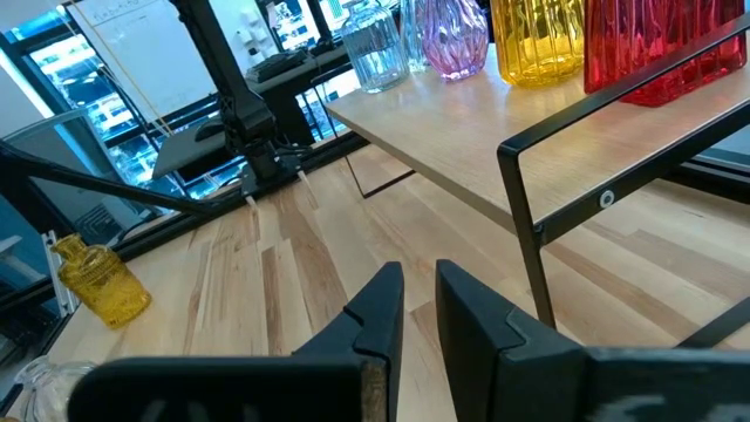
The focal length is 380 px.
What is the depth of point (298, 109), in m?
1.088
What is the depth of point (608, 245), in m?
0.319
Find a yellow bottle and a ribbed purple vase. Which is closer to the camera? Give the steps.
Yellow bottle: at (95, 274), depth: about 47.7 cm
Ribbed purple vase: at (457, 36), depth: about 34.2 cm
Compare the depths: 34.2 < 47.7
Closer to the camera: ribbed purple vase
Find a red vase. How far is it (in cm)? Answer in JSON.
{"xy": [639, 29], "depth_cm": 18.7}
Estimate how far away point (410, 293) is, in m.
0.357
